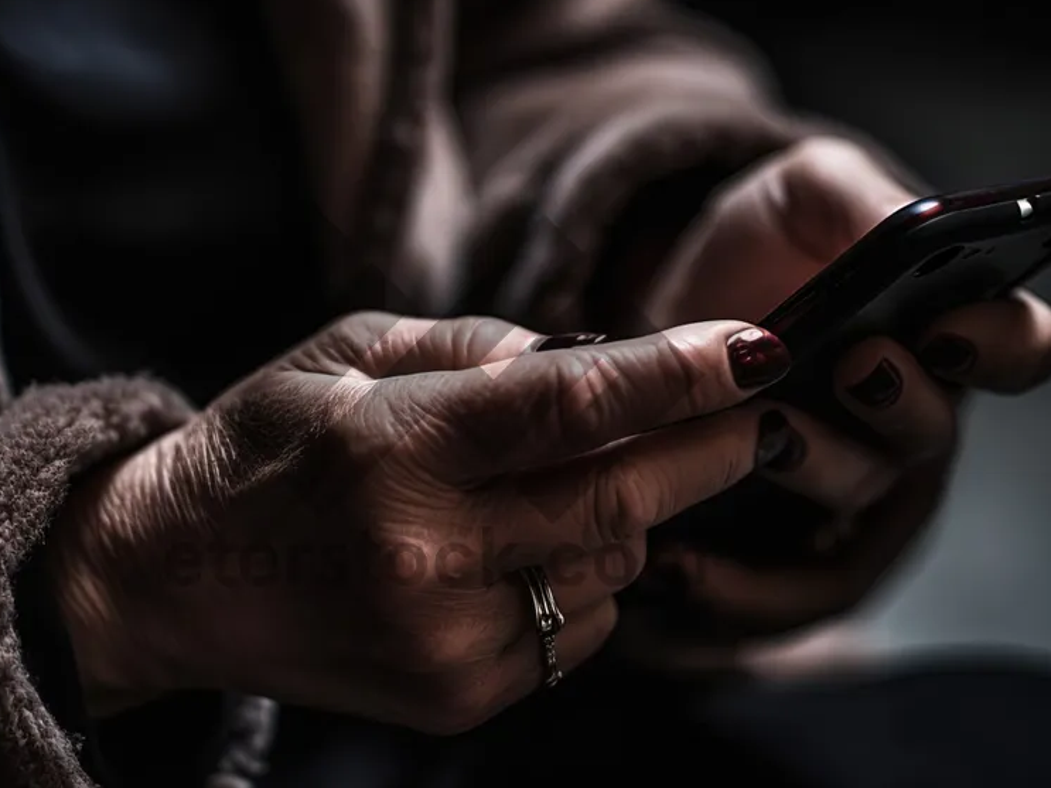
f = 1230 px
Let me know the length of the silver ring. (in cm)
2.2 cm

Say how far the black smartphone at pixel <896, 309> is from the silver ring at pixel <546, 621>. (in cm)
9.1 cm

